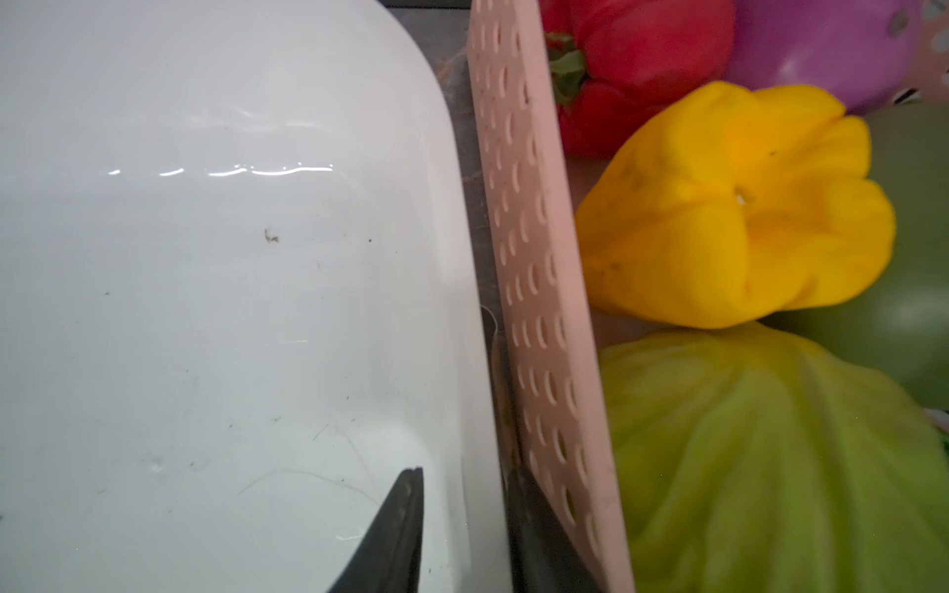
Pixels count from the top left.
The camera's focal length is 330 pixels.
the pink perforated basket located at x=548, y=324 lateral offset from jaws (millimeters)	20 right
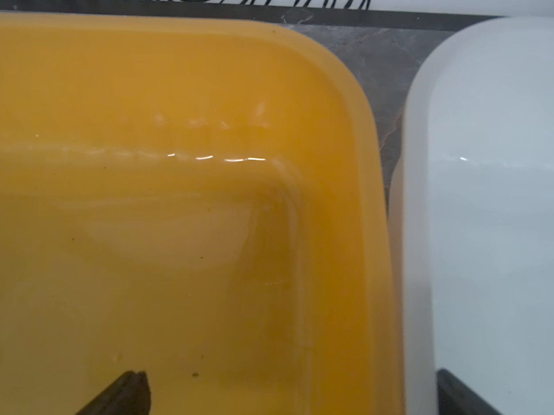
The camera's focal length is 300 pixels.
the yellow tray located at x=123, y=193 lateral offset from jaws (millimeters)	91 left
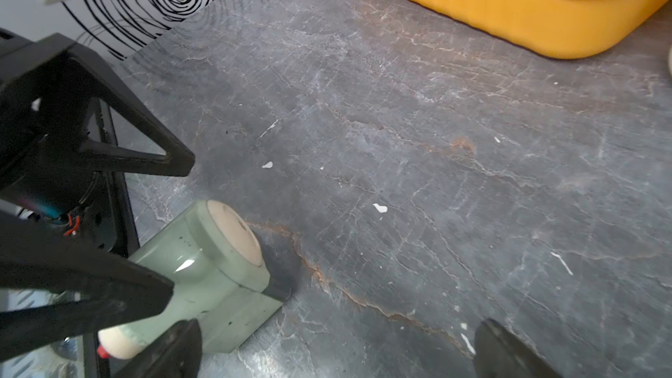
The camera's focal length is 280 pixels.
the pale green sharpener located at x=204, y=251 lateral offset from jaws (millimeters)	66 left
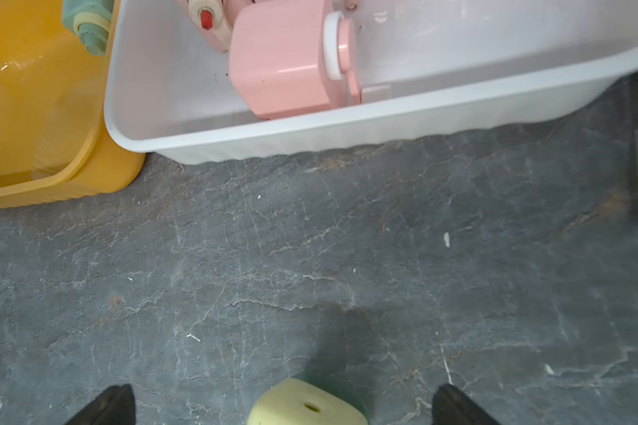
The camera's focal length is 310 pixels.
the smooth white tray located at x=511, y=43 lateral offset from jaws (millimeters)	153 right
